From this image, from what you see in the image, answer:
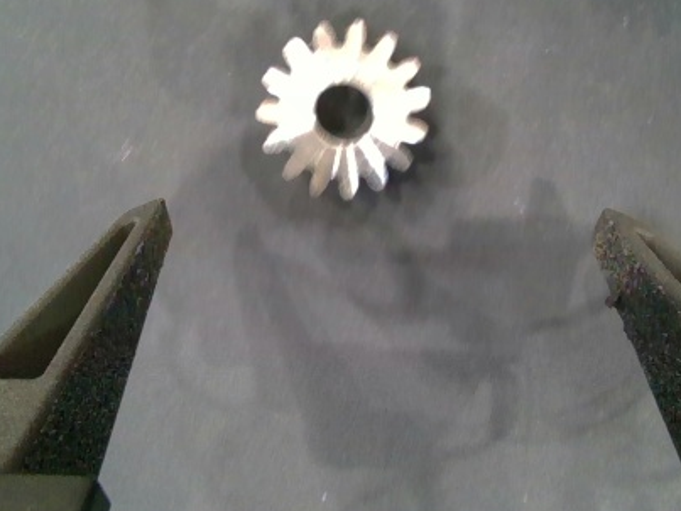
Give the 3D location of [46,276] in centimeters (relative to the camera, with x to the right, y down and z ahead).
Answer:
(-9.4, 0.7, 17.5)

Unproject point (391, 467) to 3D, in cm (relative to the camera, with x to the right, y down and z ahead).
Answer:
(1.9, 8.0, 20.9)

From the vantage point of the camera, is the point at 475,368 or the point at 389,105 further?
the point at 475,368

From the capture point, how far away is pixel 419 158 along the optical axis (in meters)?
0.167

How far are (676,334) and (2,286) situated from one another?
0.607ft

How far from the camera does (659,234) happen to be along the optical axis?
0.180 m

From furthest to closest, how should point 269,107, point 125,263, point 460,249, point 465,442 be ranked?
point 465,442
point 460,249
point 269,107
point 125,263

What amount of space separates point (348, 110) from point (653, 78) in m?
0.092

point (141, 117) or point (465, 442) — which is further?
point (465, 442)

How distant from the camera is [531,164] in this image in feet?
0.557

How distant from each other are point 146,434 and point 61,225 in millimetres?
81

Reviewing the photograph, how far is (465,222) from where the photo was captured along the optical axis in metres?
0.176

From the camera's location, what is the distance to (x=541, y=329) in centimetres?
19.1

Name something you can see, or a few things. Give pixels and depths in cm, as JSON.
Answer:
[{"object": "loose gear", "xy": [345, 109], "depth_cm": 15.4}]

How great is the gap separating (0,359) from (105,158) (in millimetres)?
95

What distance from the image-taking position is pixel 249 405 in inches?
7.73

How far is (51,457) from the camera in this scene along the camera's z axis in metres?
0.074

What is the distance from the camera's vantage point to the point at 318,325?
18.6cm
